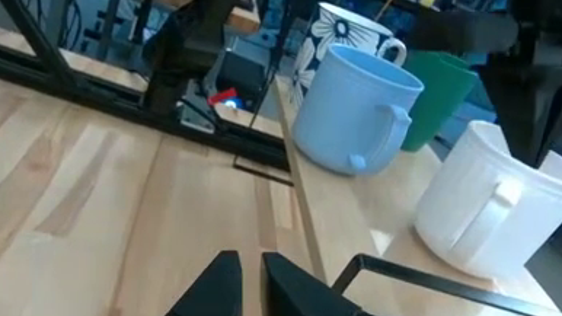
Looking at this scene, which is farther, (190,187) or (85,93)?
(85,93)

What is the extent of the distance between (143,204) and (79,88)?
237 mm

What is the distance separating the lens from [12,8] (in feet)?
1.907

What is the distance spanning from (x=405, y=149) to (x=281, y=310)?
487 millimetres

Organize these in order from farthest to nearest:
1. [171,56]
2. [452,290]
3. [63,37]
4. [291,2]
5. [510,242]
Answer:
[291,2] > [63,37] > [171,56] > [510,242] > [452,290]

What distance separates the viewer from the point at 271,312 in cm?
9.5

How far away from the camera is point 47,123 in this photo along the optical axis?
0.574 metres

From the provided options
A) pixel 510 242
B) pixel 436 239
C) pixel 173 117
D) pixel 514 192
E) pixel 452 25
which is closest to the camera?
pixel 452 25

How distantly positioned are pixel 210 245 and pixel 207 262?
0.028 m

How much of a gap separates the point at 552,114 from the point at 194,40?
0.417m

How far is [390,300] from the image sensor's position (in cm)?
29.0

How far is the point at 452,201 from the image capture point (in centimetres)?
34.5

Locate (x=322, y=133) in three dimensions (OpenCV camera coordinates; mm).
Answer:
(32, -20, 401)

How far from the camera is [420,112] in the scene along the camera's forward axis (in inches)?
20.94

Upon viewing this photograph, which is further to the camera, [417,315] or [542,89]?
[542,89]

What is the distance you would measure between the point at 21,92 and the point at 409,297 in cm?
56.4

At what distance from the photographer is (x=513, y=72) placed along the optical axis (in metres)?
0.317

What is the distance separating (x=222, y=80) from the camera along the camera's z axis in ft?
6.705

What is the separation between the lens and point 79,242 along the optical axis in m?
0.422

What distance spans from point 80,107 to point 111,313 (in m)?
0.371

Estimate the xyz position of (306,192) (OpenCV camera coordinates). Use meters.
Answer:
(0.018, 0.027, 0.368)

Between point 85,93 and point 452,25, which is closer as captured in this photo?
point 452,25

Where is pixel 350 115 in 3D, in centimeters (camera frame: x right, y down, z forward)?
(5.2, -3.3, 38.6)
